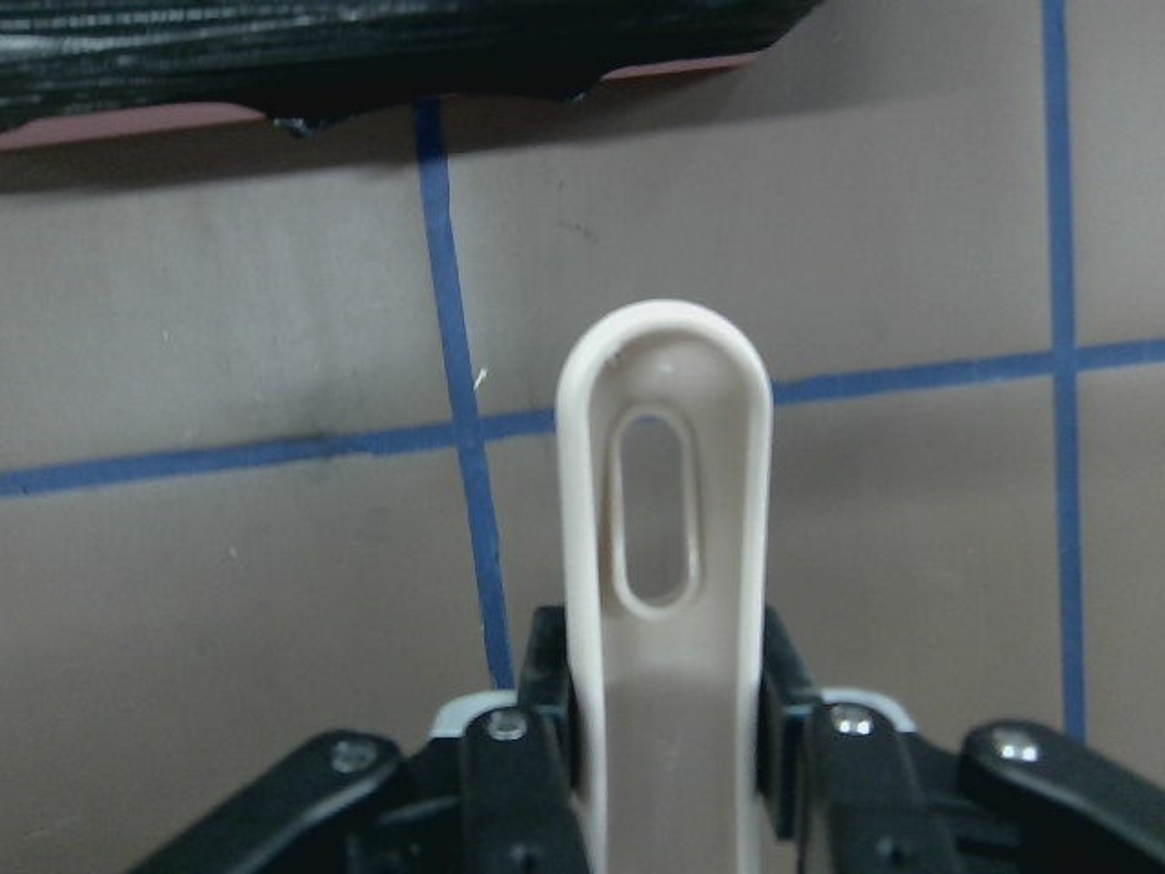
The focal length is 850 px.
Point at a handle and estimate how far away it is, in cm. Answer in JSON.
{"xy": [665, 672], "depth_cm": 15.2}
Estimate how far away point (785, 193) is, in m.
0.327
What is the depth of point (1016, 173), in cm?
33.0
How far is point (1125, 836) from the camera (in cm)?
8.5
